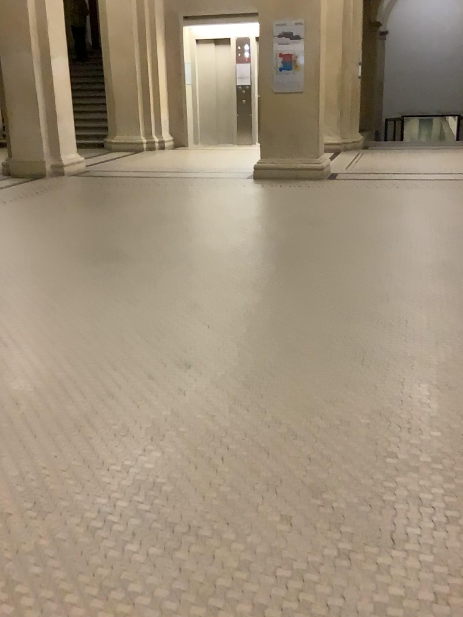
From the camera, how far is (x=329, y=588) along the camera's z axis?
1.94 metres

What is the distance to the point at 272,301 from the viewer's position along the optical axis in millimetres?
4272

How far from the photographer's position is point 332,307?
163 inches

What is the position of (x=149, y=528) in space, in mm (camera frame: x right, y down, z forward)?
(-264, 704, 2213)

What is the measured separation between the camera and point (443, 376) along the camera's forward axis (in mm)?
3198

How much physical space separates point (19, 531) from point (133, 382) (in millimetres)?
1093

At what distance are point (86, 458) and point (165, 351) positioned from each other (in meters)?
1.04

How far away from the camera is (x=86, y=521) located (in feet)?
7.37

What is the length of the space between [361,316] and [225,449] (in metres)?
1.62

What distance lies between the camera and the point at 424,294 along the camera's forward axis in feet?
14.1

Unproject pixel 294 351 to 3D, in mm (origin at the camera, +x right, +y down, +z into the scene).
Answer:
(329, 223, 3526)

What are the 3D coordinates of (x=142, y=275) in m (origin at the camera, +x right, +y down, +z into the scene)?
(-0.64, -0.24, 4.85)

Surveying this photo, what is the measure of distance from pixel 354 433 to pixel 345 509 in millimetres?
502

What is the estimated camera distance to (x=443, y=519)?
221cm

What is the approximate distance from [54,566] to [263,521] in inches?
25.8

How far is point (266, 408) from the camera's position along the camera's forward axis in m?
2.95

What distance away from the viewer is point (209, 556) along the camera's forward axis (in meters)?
2.08

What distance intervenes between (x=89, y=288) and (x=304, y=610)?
3.13 m
